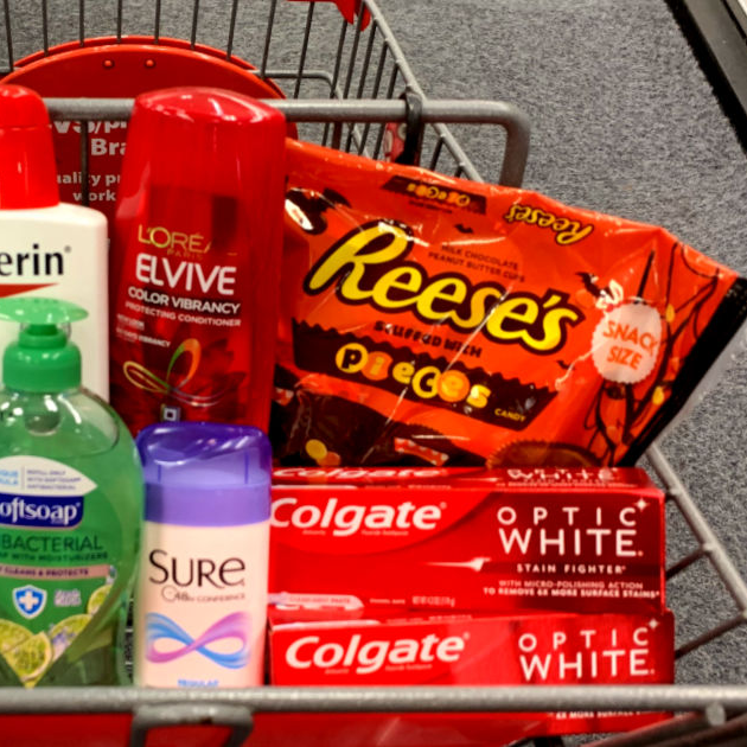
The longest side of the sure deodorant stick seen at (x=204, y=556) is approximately 4.9 in.
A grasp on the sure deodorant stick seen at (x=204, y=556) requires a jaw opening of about 2.4 in.
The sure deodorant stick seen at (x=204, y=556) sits 31.5 in from the camera.
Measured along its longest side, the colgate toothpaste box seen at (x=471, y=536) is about 7.7 in.
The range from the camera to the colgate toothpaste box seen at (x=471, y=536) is 33.1 in.
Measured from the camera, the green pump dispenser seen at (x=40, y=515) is 31.1 in away.
